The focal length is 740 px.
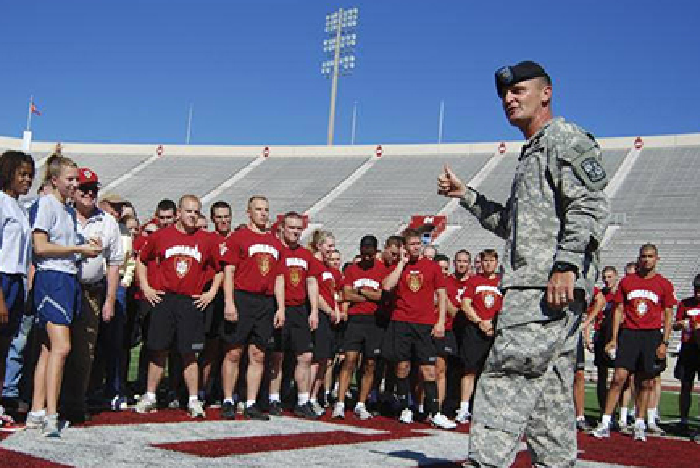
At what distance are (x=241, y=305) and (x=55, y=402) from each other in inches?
98.1

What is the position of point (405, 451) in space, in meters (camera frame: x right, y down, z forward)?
(0.42, 1.64, 5.53)

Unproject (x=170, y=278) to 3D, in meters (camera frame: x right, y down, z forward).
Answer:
(-1.72, 0.43, 7.05)

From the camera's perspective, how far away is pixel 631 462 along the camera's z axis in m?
5.98

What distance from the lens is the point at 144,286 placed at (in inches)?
272

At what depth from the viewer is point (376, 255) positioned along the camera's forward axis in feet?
28.1

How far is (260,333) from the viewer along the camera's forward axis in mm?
7196

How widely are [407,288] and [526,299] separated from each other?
4651 millimetres

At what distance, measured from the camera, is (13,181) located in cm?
498

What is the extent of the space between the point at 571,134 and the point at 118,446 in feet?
10.7

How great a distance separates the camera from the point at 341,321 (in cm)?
891

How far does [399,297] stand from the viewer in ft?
26.5

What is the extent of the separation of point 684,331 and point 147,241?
780 centimetres

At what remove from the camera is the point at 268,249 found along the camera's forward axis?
739 cm

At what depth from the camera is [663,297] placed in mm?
8411

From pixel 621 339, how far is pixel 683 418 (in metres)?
1.93

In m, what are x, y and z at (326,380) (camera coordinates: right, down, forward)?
(-0.29, 1.82, 9.15)

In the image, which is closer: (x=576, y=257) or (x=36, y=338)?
(x=576, y=257)

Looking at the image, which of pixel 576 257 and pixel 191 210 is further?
pixel 191 210

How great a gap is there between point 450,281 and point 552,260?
6.20 metres

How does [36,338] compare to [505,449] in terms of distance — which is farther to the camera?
[36,338]

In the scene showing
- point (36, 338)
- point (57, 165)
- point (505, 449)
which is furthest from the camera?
point (36, 338)

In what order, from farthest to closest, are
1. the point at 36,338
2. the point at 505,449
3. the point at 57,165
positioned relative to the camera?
the point at 36,338, the point at 57,165, the point at 505,449
